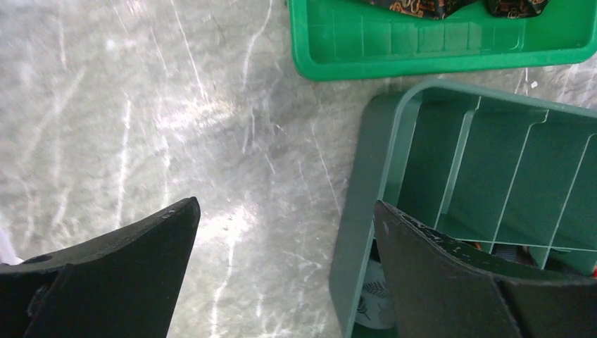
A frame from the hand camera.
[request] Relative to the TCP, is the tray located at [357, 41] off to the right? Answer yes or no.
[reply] yes
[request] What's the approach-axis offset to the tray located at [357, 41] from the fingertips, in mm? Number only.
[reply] 177
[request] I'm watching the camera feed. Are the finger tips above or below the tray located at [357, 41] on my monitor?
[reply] below
